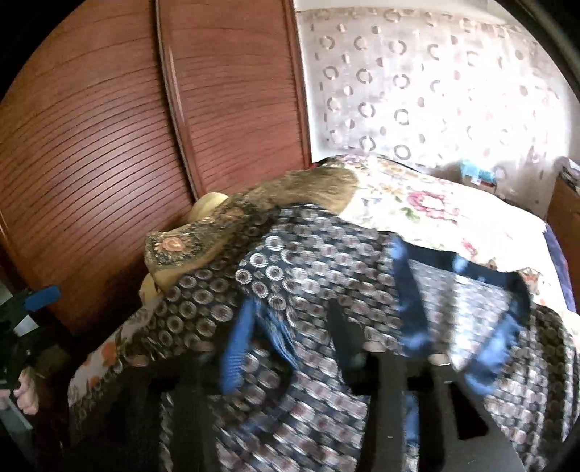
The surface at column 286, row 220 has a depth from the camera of 26.8 cm.
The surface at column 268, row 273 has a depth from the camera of 21.4 cm.
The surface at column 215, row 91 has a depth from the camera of 62.1 cm.
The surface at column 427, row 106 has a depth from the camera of 125.4 cm.
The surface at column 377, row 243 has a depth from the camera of 26.4 cm.
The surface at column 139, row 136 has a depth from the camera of 49.9 cm.
